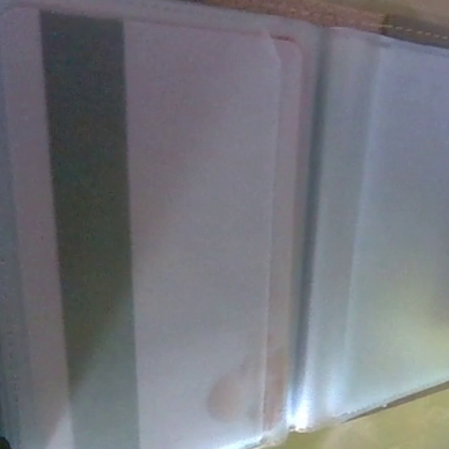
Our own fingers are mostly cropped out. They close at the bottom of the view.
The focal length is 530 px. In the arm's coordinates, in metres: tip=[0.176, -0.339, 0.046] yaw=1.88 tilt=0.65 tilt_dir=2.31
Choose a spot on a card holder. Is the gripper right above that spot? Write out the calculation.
Card holder: at (238, 215)
Where the gripper would land: (214, 388)
Gap right in the image ≈ 0.006 m
Gap up in the image ≈ 0.037 m
Image right, in the arm's axes = (cos(yaw), sin(yaw)) = (cos(1.88), sin(1.88)) = (-0.304, 0.953)
Image up, in the arm's axes = (-sin(yaw), cos(yaw)) = (-0.953, -0.304)
Move = gap right × image right + gap up × image up = 0.006 × (-0.304, 0.953) + 0.037 × (-0.953, -0.304) = (-0.037, -0.006) m
New position = tip + move = (0.176, -0.339) + (-0.037, -0.006) = (0.139, -0.345) m
Length of the move = √((-0.037)² + (-0.006)²) = 0.037 m
Lined up (within 0.02 m)? 0.037 ≥ 0.02, so no
